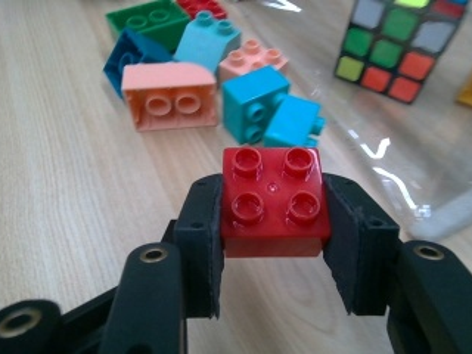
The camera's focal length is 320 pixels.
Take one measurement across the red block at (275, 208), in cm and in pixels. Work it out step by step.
True span ≈ 3.5 cm
Edges: (275, 148), (275, 255)
Span in the image = 255 - 148 = 107 px
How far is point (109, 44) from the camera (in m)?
0.233
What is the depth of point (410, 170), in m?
0.179
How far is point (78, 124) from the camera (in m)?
0.187
